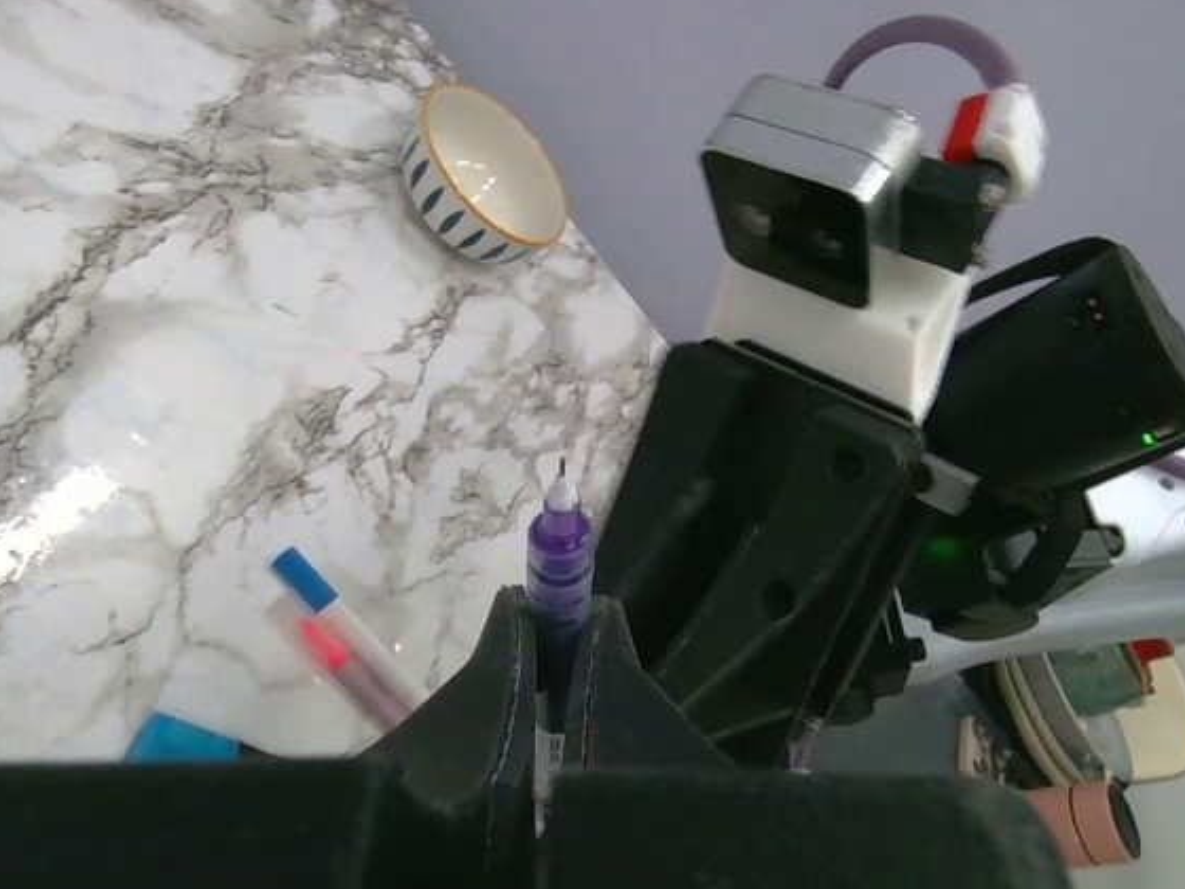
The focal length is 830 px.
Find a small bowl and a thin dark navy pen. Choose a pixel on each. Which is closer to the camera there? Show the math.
Small bowl: at (483, 172), depth ≈ 54.4 cm
Thin dark navy pen: at (559, 559), depth ≈ 12.0 cm
Comparison: 12.0 < 54.4
Closer: thin dark navy pen
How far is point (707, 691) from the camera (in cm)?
18.0
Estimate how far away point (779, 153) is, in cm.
16.0
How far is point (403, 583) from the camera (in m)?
0.412
